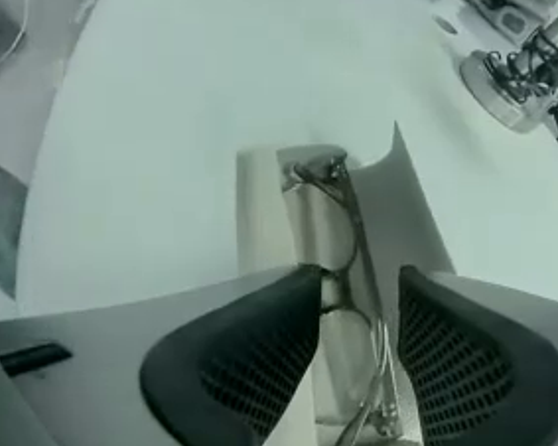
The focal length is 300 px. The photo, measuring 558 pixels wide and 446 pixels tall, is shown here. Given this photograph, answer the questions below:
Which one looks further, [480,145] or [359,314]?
[480,145]

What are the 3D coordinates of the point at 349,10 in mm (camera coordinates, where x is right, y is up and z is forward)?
(80, 265, 305)

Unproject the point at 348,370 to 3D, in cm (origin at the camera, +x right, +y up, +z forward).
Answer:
(2.8, -6.7, 13.6)

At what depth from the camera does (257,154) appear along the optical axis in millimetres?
178

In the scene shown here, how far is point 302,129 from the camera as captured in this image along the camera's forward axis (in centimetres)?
20.6

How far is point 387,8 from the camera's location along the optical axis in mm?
345

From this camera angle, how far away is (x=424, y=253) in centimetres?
13.4

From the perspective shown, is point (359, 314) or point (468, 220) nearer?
point (359, 314)

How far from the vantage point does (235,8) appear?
24.1 cm

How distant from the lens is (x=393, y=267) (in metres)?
0.149

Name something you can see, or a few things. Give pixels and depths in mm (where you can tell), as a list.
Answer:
- case [261, 208]: 166 mm
- glasses [326, 192]

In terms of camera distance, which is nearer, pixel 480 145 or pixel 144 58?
pixel 144 58

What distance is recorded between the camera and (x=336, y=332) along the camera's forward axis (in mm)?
142

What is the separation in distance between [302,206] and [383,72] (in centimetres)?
19.4

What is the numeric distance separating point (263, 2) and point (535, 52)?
0.349 m

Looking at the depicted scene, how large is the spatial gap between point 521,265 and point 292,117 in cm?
22.6

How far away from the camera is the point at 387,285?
0.151 metres

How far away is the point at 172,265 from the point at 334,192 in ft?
0.312
